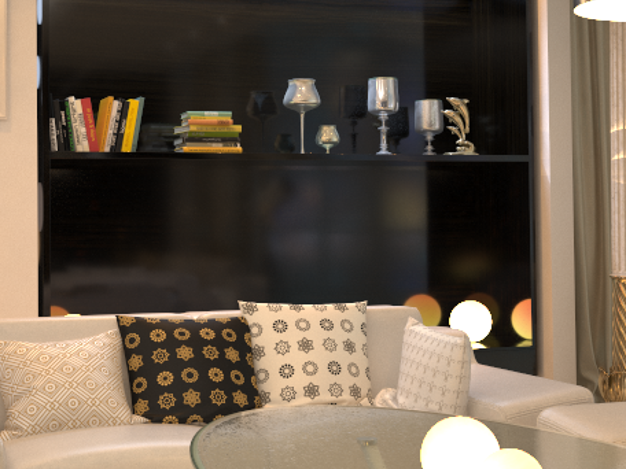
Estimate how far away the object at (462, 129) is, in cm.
615.9
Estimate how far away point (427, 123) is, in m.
6.306
